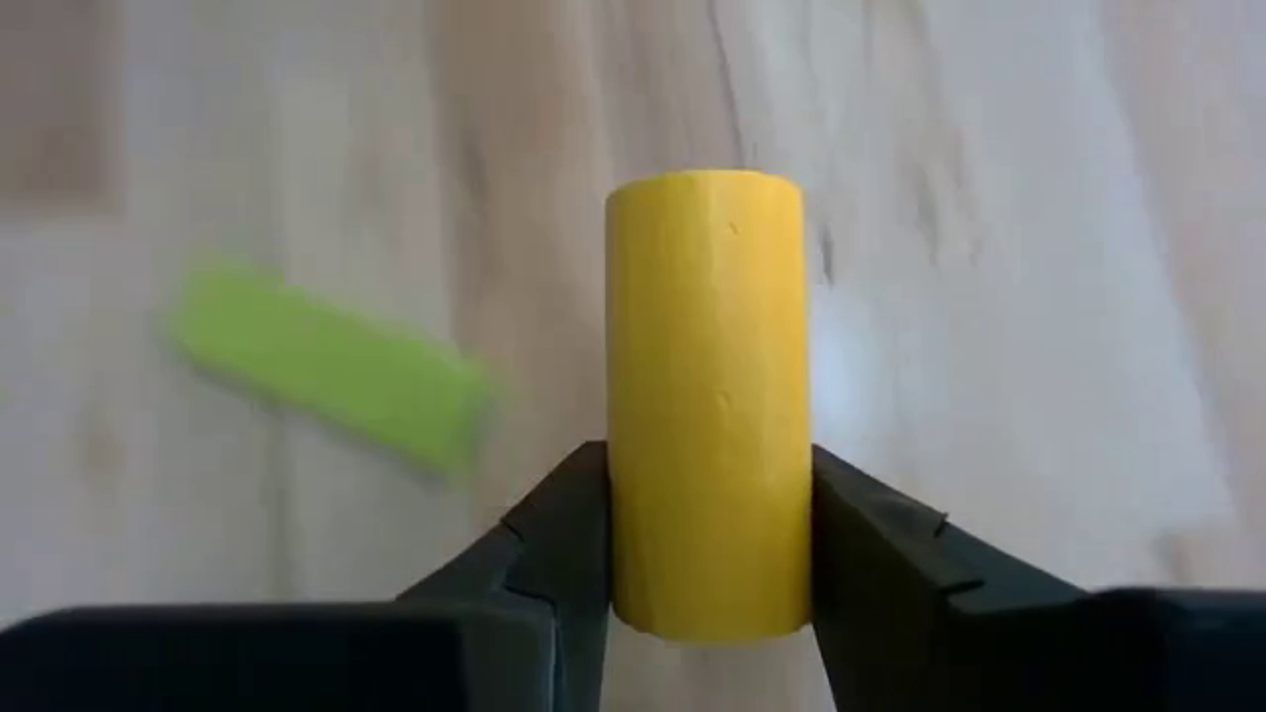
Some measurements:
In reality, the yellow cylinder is 1.1 inches wide.
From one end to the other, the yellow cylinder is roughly 2.4 inches.
